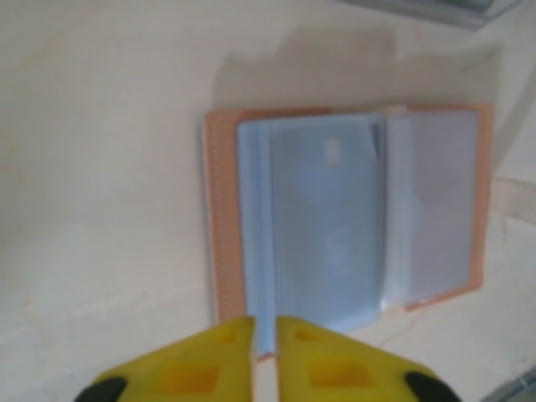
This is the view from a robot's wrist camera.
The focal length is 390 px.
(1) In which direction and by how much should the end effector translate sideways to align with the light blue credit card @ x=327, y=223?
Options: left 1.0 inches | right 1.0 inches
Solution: right 1.0 inches
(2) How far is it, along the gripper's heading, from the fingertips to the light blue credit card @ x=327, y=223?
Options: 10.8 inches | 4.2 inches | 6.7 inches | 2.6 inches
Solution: 2.6 inches
